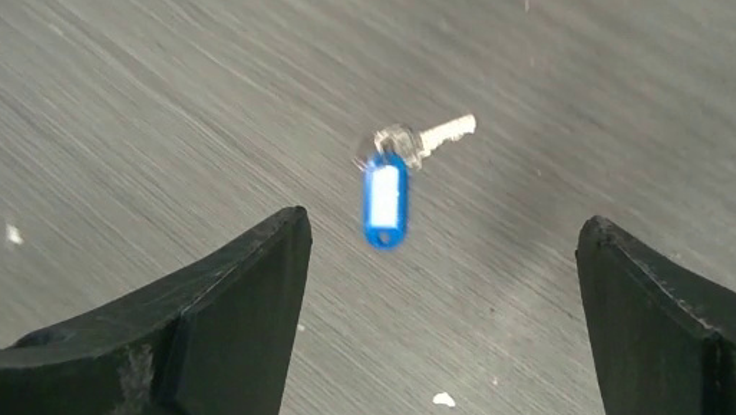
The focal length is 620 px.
Input: How far would the fingers have to move in a straight line to touch the blue tag at pixel (386, 174)? (Unit: millimetres)
Output: 166mm
